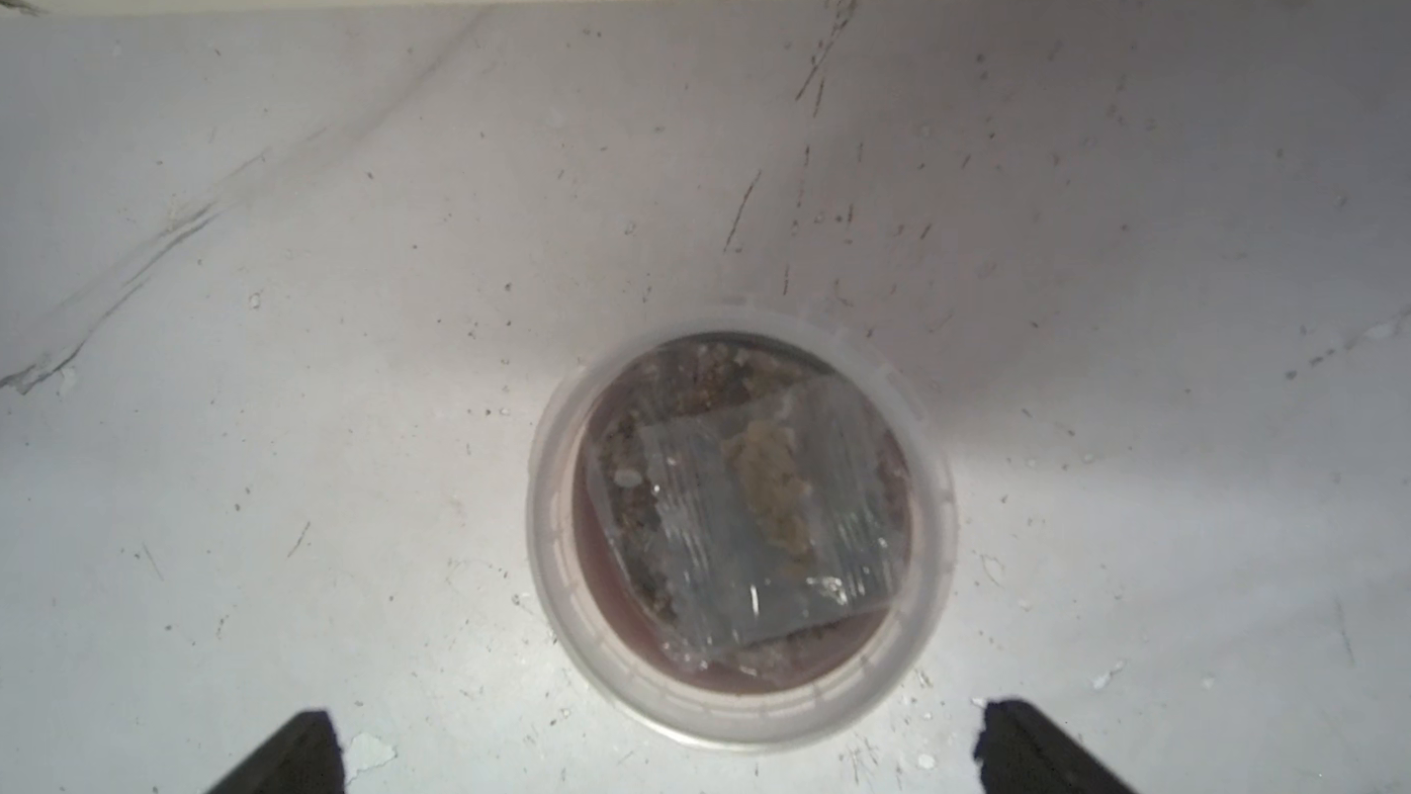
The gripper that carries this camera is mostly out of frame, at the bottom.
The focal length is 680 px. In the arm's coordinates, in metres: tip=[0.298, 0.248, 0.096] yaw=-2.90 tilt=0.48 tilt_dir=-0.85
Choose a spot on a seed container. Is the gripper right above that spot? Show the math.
Seed container: at (740, 539)
Going straight down, the gripper lands at: (689, 669)
Gap right in the picture ≈ 0.008 m
Gap up in the picture ≈ 0.022 m
Picture right, in the arm's axes = (cos(yaw), sin(yaw)) = (cos(-2.90), sin(-2.90)) = (-0.971, -0.239)
Picture up, in the arm's axes = (-sin(yaw), cos(yaw)) = (0.239, -0.971)
Move = gap right * picture right + gap up * picture up = 0.008 * (-0.971, -0.239) + 0.022 * (0.239, -0.971) = (-0.003, -0.023) m
Target = tip + move = (0.298, 0.248) + (-0.003, -0.023) = (0.295, 0.225) m
Distance to move = sqrt((-0.003)^2 + (-0.023)^2) = 0.023 m
Lined up (within 0.02 m)? 0.023 >= 0.02, so no
